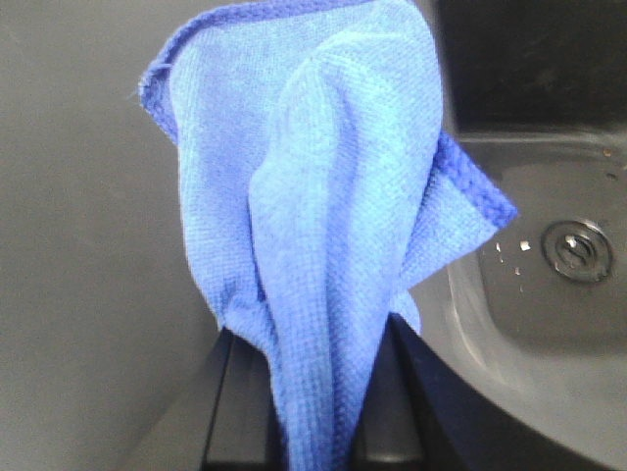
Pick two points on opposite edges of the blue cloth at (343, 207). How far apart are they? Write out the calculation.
Actual span ≈ 6.8 cm
Edge pixels: (194, 279), (463, 150)
Span in the image = √((463 - 194)² + (279 - 150)²) = 298 px
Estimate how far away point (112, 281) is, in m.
0.35
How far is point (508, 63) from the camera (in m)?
0.63
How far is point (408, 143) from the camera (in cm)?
10.7
